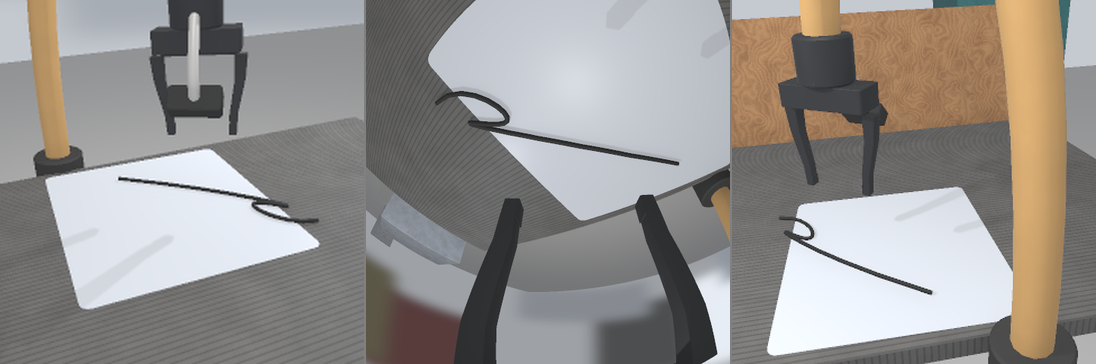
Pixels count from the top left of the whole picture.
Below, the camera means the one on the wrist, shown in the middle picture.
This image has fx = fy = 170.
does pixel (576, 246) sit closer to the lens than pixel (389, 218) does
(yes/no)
no
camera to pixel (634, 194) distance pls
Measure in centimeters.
26.4 centimeters
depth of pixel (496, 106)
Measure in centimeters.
17.6 centimeters
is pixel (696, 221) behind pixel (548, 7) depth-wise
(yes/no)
yes
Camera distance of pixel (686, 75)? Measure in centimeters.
12.1 centimeters
